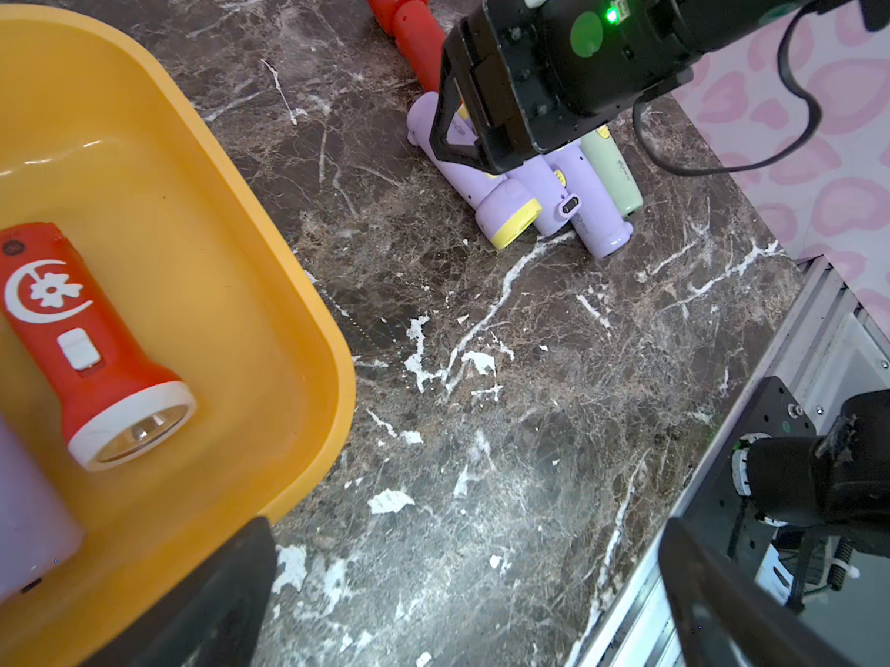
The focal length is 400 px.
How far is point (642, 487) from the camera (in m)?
0.308
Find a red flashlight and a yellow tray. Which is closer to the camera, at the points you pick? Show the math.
Red flashlight: at (127, 401), depth ≈ 17.2 cm
Yellow tray: at (60, 131), depth ≈ 21.8 cm
Compare the depths: 17.2 < 21.8
Answer: red flashlight
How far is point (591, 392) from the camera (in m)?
0.314
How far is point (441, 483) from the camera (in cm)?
25.5
